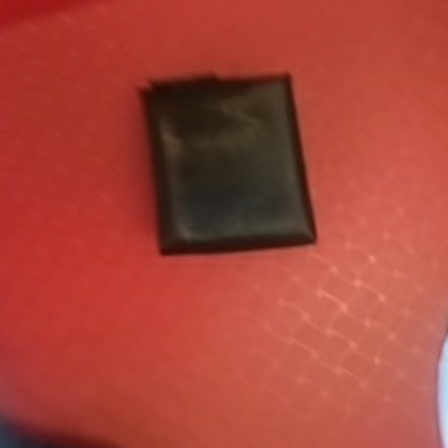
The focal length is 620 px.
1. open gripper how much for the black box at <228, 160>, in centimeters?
4 centimeters.
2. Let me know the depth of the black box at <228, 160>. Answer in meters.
0.17 meters.
